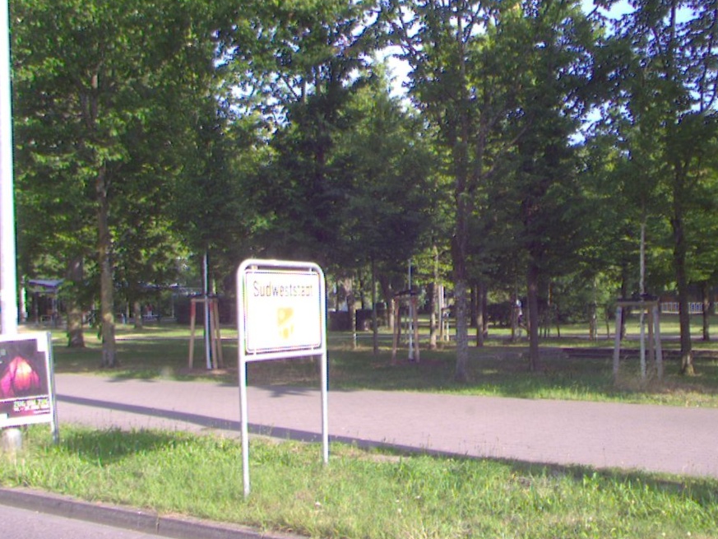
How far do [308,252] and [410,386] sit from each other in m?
3.10

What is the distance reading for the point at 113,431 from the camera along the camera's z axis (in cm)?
881

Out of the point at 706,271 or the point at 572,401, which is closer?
the point at 572,401

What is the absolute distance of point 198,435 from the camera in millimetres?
8535

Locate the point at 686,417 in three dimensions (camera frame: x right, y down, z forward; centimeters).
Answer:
(363, 157, 863)

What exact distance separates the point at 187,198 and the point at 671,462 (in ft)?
38.9

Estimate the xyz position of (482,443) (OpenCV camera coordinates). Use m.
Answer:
(1.21, 1.64, 7.74)

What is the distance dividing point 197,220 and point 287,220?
123 inches

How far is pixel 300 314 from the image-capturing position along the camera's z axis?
261 inches

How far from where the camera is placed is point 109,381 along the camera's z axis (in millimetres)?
14553

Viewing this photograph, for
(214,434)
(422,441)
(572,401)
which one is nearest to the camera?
(422,441)

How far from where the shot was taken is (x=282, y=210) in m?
14.2

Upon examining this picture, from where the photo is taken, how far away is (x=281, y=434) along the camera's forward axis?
878 centimetres

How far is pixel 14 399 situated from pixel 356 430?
3518 mm

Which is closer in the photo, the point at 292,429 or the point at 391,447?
the point at 391,447

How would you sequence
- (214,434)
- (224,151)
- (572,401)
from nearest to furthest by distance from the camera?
(214,434)
(572,401)
(224,151)

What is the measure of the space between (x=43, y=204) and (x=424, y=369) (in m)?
8.68

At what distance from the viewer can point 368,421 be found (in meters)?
9.32

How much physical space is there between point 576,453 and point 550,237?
29.0 ft

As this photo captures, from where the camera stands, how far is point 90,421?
998 centimetres

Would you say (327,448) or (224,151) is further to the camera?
(224,151)

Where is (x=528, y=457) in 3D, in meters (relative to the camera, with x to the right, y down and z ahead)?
(1.51, 1.61, 6.99)

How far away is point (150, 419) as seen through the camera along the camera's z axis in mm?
10053
